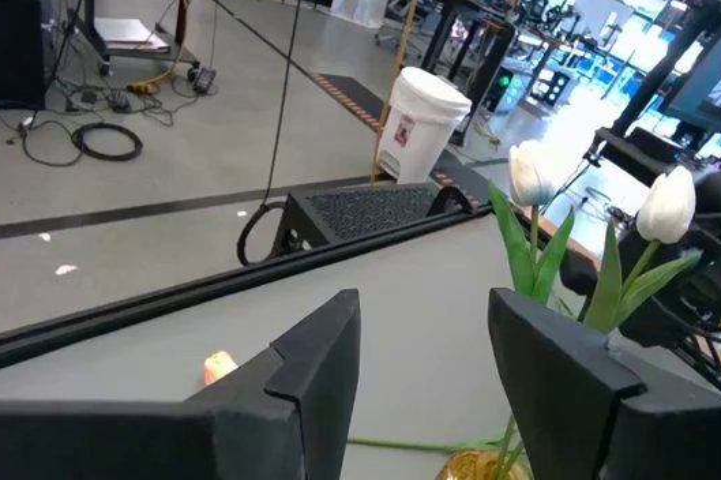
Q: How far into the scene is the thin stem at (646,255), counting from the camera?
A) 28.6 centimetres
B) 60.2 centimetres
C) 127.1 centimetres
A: A
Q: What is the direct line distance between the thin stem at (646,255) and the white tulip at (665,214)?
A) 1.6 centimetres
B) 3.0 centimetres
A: B
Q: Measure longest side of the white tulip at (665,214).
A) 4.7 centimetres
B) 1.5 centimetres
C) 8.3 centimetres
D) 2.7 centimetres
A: A
